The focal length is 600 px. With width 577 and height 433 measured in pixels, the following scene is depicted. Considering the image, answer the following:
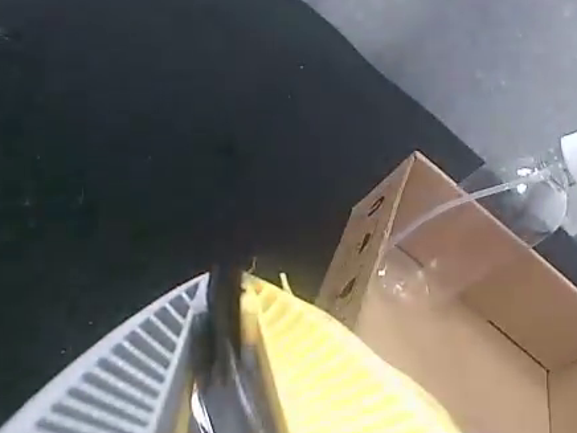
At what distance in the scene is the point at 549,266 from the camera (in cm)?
31.4

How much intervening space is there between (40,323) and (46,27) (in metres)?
0.15

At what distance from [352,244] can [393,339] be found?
52 millimetres

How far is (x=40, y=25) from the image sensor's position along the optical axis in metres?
0.28

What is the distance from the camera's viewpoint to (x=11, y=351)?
19.3cm

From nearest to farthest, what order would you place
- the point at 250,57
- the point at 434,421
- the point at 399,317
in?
1. the point at 434,421
2. the point at 399,317
3. the point at 250,57

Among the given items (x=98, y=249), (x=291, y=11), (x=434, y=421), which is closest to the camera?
(x=434, y=421)

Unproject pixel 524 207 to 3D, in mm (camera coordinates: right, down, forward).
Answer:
(105, -4, 269)

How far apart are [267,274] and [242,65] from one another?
14.5 centimetres

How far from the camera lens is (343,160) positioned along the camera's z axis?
36.1cm

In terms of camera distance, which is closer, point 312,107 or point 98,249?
point 98,249

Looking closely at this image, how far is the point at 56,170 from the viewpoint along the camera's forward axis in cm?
23.9

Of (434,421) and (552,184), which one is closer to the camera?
(434,421)

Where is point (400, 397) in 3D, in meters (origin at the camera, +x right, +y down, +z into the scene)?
(0.017, 0.027, 0.091)

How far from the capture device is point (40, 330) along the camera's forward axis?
20.2 cm

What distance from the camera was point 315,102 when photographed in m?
0.38

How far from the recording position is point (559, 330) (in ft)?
1.08

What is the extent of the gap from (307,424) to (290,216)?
219 millimetres

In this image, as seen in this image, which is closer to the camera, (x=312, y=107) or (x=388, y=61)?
(x=312, y=107)

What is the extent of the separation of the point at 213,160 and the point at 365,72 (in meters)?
0.20

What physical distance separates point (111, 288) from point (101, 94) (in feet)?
0.33

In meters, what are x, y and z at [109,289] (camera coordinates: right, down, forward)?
(-0.067, 0.027, 0.225)

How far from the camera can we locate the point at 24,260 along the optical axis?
0.21m
